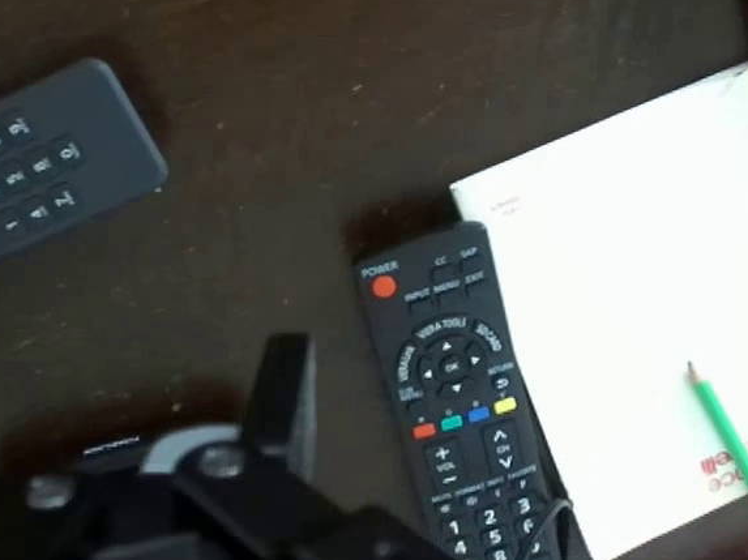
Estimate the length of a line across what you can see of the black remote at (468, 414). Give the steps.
Real size ≈ 5.2 cm
Edges: (401, 434), (528, 397)
Size in the image = √((528 − 401)² + (434 − 397)²) = 132 px
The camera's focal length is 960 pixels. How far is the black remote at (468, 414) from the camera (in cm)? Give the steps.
Depth = focal length × real size ÷ size in the image = 960 × 5.2 ÷ 132 = 37.8 cm
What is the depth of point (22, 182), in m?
0.31
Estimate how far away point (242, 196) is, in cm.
35.1
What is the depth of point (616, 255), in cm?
38.0
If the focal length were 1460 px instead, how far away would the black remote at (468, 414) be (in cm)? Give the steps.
Depth = focal length × real size ÷ size in the image = 1460 × 5.2 ÷ 132 = 57.5 cm
